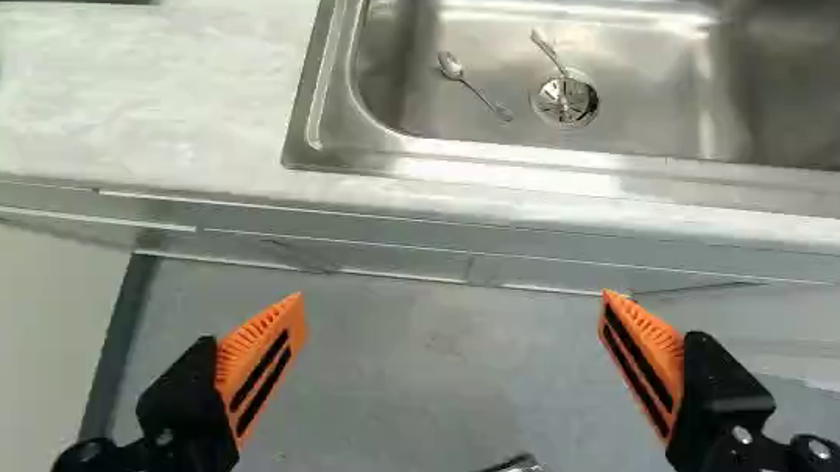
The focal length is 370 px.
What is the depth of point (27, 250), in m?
0.776
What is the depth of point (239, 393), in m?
0.127
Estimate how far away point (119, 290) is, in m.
1.015
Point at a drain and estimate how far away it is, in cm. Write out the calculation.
Pixel: (564, 100)
Edges: (530, 102), (599, 102)
Size in pixels = 599 − 530 = 69 px
Real size ≈ 10.6 cm
Distance from the camera = focal length × real size / size in pixels = 370 × 10.6 / 69 = 56.8 cm
